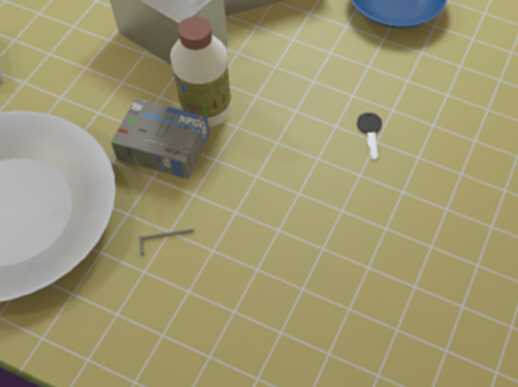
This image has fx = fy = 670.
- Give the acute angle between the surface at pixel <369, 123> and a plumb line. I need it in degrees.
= 90
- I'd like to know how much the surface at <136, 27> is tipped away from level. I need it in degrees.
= 90
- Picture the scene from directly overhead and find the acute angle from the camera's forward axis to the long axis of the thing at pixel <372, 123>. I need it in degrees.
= 14
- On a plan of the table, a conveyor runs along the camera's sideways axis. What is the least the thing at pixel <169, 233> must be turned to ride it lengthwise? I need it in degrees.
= 9
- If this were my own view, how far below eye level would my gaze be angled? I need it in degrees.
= 58
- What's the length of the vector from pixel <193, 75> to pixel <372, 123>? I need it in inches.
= 7.6
